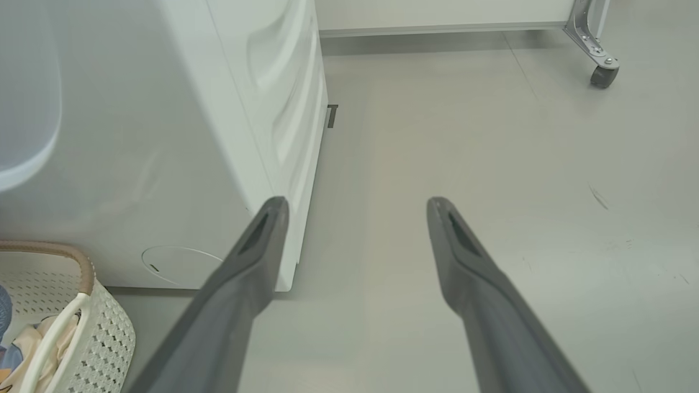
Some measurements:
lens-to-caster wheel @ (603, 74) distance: 28.7 in.
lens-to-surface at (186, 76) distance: 8.8 in.
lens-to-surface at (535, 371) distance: 2.5 in.
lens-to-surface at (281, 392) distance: 15.5 in.
